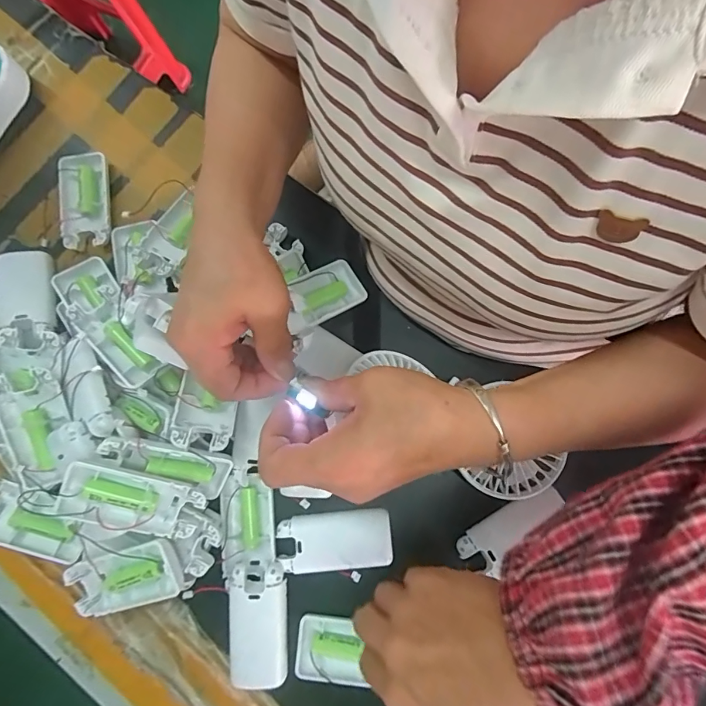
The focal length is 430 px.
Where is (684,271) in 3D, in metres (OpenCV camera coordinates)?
(0.144, -0.035, 0.180)

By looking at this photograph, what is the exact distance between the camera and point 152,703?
0.33 metres

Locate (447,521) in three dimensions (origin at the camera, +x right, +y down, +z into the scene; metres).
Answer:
(0.085, 0.150, 0.378)

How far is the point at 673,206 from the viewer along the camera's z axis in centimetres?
16.1

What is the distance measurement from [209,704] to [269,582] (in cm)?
9.7

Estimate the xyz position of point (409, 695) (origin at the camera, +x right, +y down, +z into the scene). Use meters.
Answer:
(0.028, 0.169, 0.210)

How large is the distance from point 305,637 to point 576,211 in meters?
0.35

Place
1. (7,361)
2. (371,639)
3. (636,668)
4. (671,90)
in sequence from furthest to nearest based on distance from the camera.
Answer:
(7,361), (371,639), (636,668), (671,90)

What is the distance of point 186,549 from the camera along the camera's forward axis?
1.147 ft

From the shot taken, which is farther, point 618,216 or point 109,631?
point 109,631

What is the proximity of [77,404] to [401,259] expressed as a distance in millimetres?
274

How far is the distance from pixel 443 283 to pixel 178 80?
1502 mm

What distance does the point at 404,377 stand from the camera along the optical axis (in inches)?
8.84

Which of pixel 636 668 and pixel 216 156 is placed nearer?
pixel 636 668

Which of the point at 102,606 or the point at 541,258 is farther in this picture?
the point at 102,606

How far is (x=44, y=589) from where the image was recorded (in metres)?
0.35

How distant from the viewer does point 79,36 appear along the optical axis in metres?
0.47

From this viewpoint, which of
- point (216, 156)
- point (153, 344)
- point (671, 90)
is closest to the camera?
point (671, 90)

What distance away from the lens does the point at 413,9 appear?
0.499 feet

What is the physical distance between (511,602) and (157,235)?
0.39 metres

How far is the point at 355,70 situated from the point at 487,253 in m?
0.11

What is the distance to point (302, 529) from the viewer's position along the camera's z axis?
35.0 centimetres

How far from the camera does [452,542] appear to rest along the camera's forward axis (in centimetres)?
36.4
